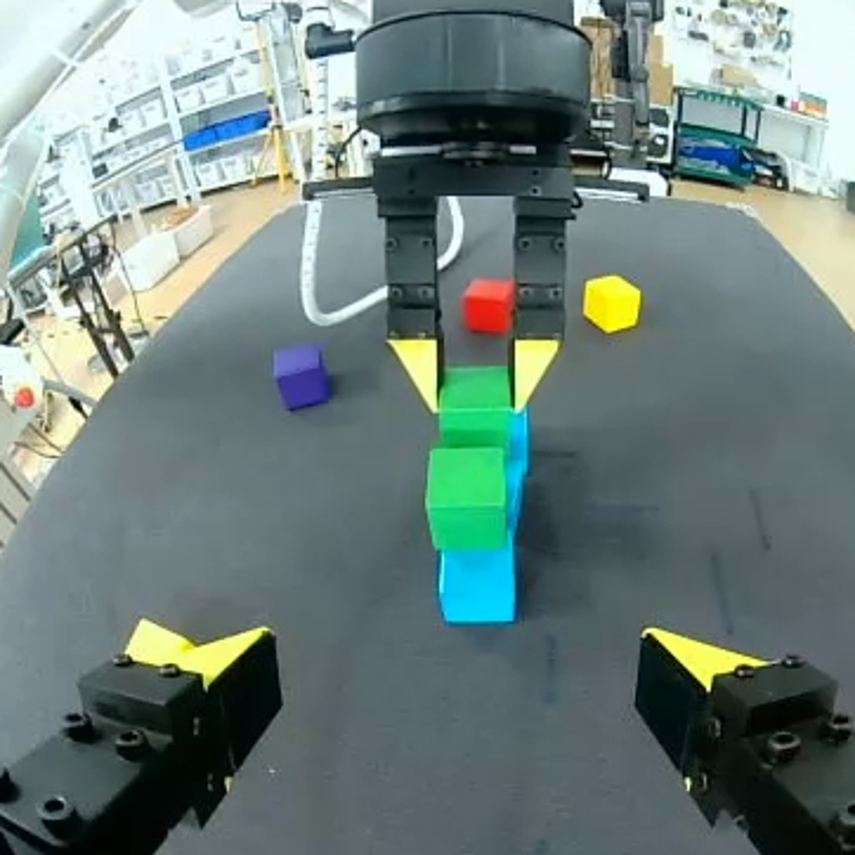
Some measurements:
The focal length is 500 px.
<question>The green cube at <468, 478> — how wide is it in reality?</question>
<answer>Something like 0.030 metres.</answer>
<question>How far away from the viewer does the red cube at <490, 296> sit?</question>
<answer>About 0.344 metres from the camera.</answer>
<question>Between the purple cube at <301, 374> and the green cube at <468, 478>, which is at greater depth?</question>
<answer>The purple cube lies farther out.</answer>
